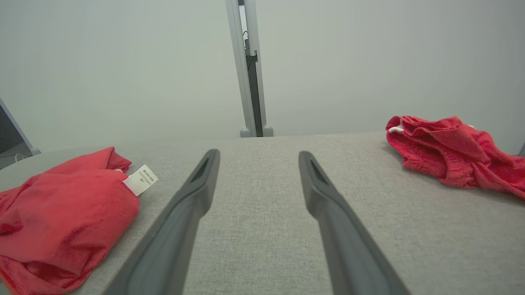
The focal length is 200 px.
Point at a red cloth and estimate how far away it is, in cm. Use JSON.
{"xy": [68, 213], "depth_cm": 17.7}
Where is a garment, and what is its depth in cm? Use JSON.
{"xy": [449, 150], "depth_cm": 22.4}
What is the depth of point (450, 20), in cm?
51.9
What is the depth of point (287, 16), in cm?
56.0
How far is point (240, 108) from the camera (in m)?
0.709
